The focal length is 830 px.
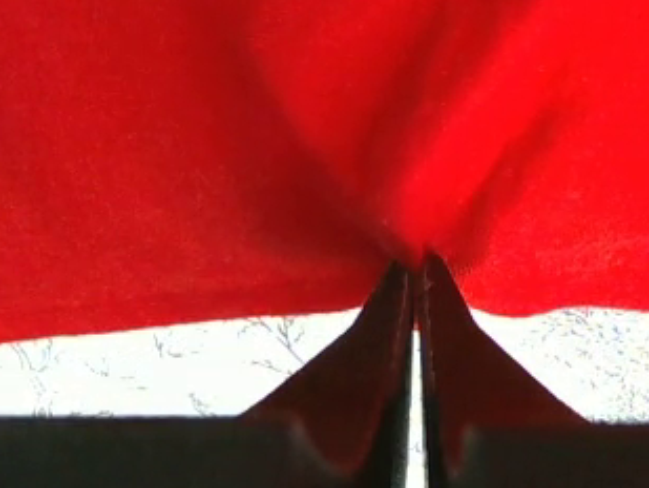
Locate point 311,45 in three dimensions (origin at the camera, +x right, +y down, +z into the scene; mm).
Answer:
(-2, -28, 115)

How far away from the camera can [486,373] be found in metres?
0.091

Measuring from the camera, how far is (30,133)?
12.4 centimetres

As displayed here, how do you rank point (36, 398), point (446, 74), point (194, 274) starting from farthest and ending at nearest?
point (36, 398), point (194, 274), point (446, 74)

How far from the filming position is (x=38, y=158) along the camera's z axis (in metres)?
0.126

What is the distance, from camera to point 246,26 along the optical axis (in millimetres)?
114

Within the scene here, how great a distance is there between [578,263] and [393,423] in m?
0.074

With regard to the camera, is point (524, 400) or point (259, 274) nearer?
point (524, 400)

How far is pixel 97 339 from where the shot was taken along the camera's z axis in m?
0.159

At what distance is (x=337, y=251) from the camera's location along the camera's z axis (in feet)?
0.454

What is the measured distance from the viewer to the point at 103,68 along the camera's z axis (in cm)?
11.8

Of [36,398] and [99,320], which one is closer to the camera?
[99,320]

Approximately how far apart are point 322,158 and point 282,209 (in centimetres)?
1.1

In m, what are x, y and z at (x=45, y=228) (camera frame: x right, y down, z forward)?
(-0.043, -0.003, 0.134)

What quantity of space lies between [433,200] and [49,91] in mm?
59

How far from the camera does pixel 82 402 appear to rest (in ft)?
0.574

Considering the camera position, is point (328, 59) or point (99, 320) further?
point (99, 320)

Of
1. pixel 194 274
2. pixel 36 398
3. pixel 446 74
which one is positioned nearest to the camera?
pixel 446 74

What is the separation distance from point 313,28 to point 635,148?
2.15 inches

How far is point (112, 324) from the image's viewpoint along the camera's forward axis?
0.490ft

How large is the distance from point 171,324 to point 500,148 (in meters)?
0.066

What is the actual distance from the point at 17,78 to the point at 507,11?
6.9 centimetres

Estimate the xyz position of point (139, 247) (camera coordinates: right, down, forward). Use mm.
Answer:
(-29, 0, 136)
